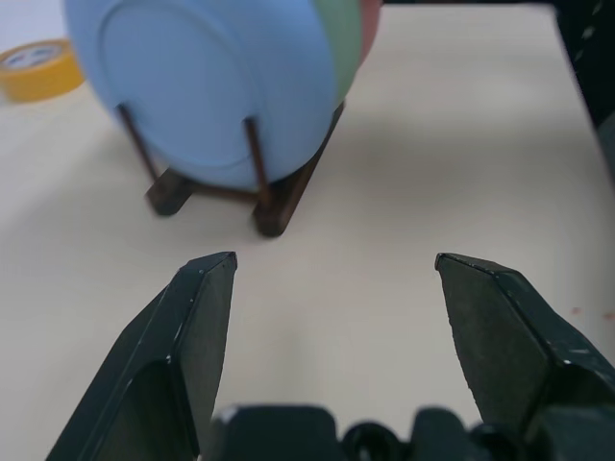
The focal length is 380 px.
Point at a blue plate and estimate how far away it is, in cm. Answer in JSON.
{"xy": [195, 66], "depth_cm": 20.9}
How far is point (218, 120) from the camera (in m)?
0.23
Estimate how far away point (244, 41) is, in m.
0.19
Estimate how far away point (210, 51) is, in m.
0.20
